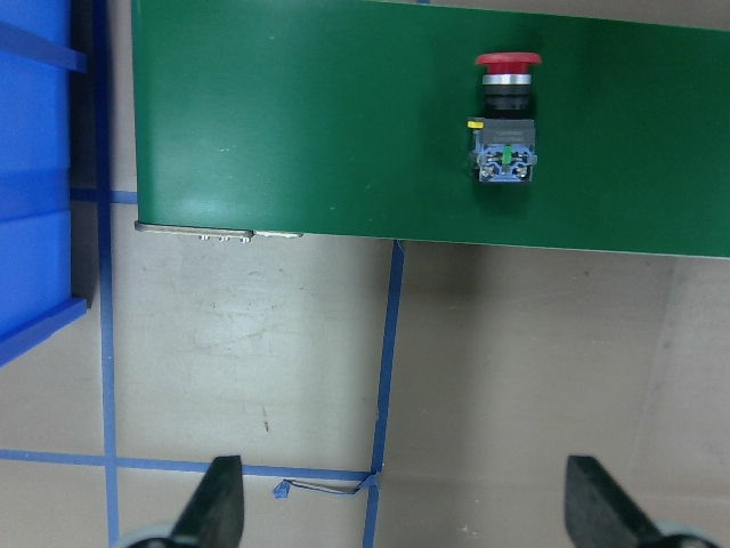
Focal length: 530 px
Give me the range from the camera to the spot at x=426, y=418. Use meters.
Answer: 0.476 m.
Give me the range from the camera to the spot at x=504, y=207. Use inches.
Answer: 14.3 in.
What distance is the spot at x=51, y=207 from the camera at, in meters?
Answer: 0.391 m.
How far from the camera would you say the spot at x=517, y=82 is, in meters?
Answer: 0.339 m.
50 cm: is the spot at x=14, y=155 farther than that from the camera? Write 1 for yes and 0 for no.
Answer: 0
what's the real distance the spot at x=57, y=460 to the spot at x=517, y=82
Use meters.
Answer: 0.493 m.
